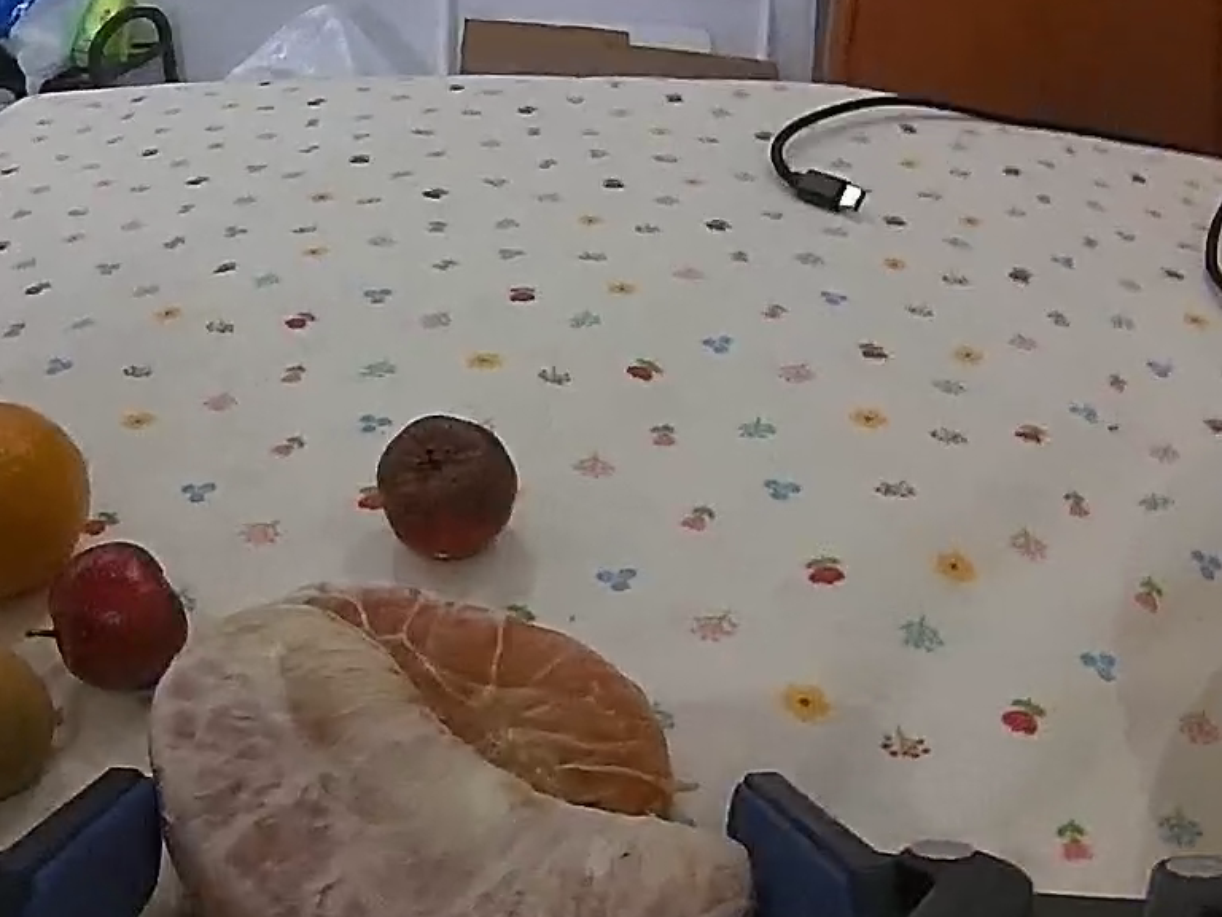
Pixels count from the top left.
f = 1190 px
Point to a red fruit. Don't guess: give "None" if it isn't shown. (116, 613)
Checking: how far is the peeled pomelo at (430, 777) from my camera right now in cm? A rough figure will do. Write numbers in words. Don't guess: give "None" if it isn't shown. fifteen centimetres
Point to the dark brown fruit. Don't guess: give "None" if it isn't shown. (447, 483)
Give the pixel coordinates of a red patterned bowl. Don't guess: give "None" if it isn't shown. None
